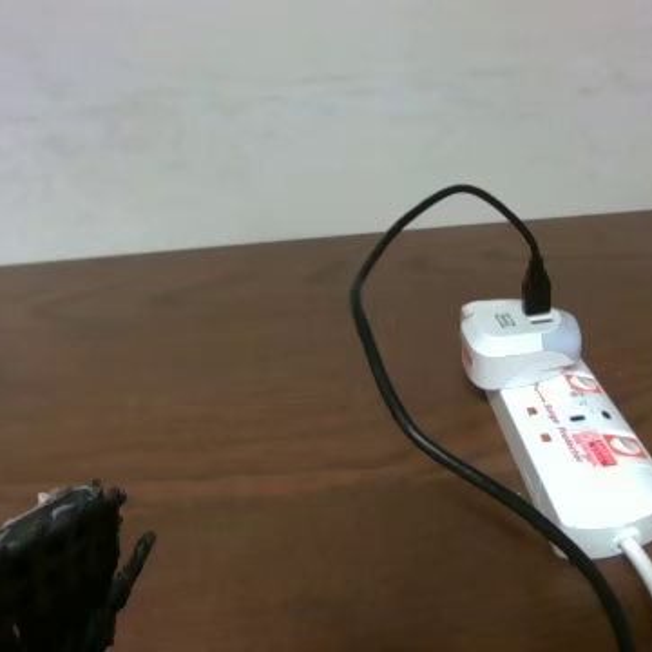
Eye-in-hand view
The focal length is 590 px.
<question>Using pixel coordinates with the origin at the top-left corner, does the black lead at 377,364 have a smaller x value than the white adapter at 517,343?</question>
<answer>yes</answer>
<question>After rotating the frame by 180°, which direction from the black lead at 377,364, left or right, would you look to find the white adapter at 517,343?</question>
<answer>left</answer>
